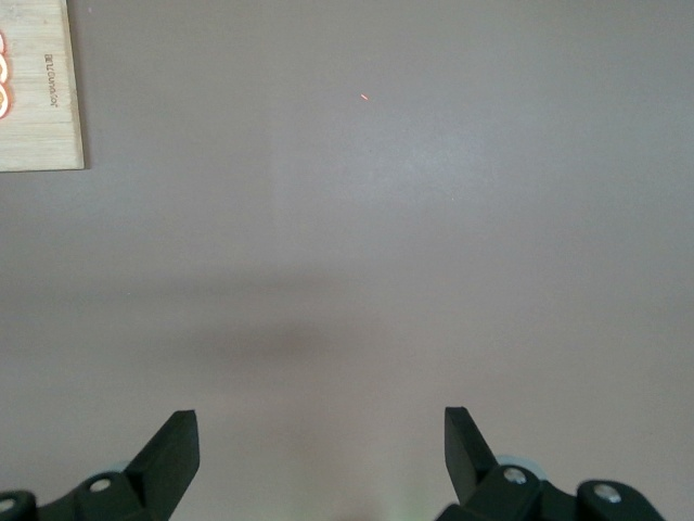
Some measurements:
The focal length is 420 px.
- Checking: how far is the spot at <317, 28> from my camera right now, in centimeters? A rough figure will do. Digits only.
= 59
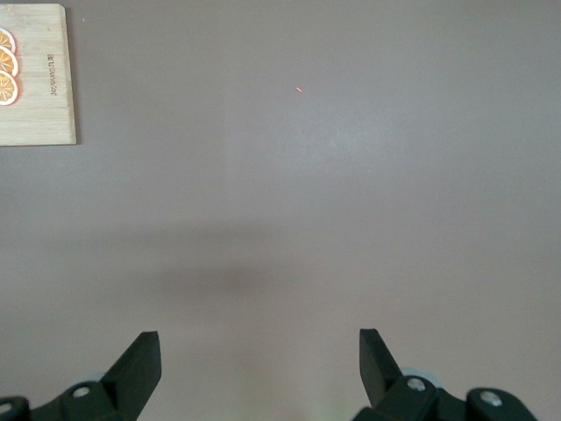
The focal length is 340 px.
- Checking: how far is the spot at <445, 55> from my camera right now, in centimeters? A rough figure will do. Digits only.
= 61
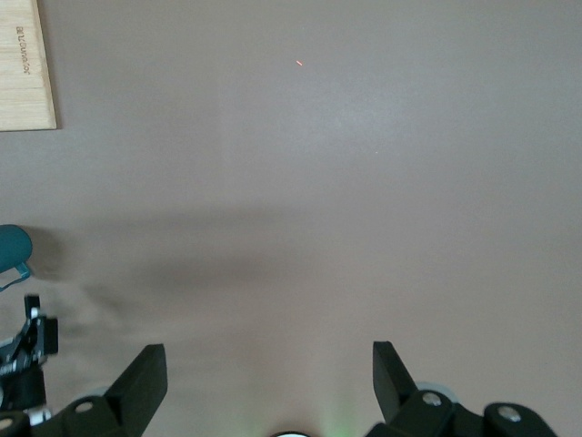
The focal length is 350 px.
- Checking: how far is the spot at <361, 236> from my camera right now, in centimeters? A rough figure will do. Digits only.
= 63
